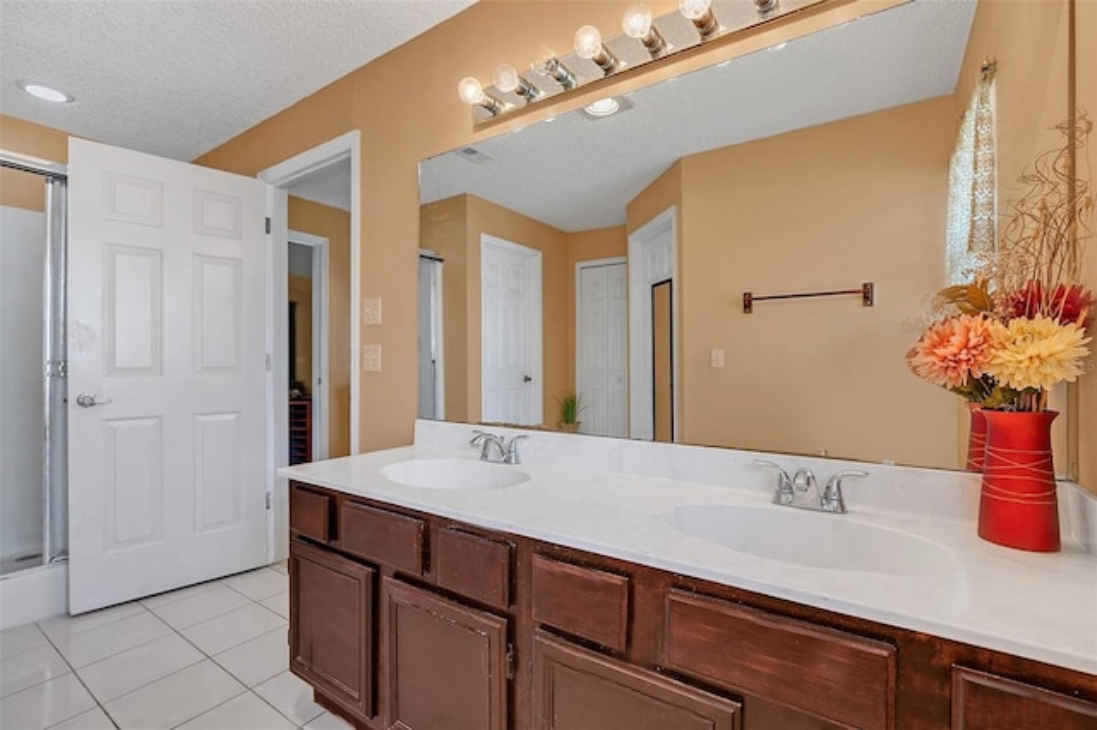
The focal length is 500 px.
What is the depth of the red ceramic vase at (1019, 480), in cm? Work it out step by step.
Edge pixels: (1020, 411), (1020, 550)
Physical size ≈ 23.7 cm
Apparent size = 550 − 411 = 139 px
Distance from the camera = focal length × physical size ÷ apparent size = 500 × 23.7 ÷ 139 = 85.3 cm
